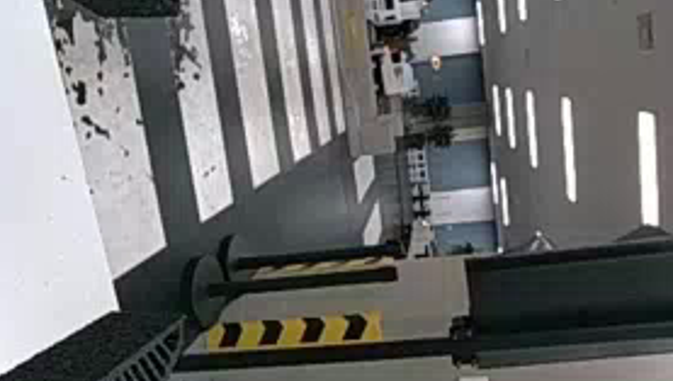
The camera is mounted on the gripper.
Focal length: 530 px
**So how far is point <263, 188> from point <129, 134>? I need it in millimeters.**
About 1472 millimeters

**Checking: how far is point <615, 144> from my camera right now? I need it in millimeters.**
About 4609 millimeters

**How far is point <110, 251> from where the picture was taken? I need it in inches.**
About 74.3 inches

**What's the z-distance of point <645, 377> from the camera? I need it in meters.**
About 2.188 meters

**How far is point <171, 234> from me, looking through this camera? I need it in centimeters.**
About 229.4 centimeters

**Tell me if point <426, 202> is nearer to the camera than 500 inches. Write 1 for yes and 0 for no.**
0

